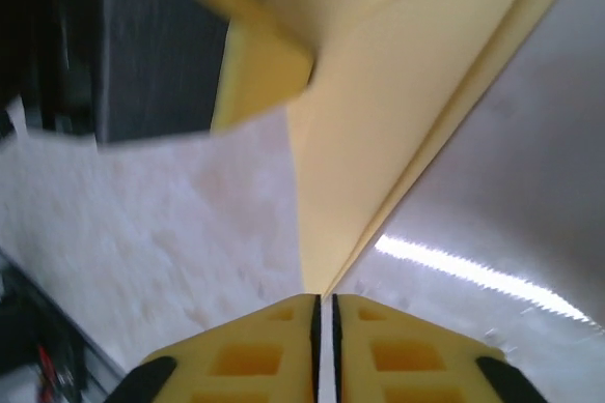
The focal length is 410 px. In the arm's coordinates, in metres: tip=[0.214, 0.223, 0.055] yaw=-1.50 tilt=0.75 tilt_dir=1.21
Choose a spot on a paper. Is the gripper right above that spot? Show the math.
Paper: pixel (397, 93)
Spot straight below the gripper: (422, 253)
Error right in the image ≈ -0.010 m
Error up in the image ≈ 0.050 m
Image right, in the arm's axes = (cos(yaw), sin(yaw)) = (cos(-1.50), sin(-1.50)) = (0.071, -0.997)
Image up, in the arm's axes = (-sin(yaw), cos(yaw)) = (0.997, 0.071)
Move = error right × image right + error up × image up = -0.010 × (0.071, -0.997) + 0.050 × (0.997, 0.071) = (0.049, 0.014) m
Target = tip + move = (0.214, 0.223) + (0.049, 0.014) = (0.263, 0.237) m
Length of the move = √(0.049² + 0.014²) = 0.051 m
Lined up (within 0.02 m)? 0.051 ≥ 0.02, so no
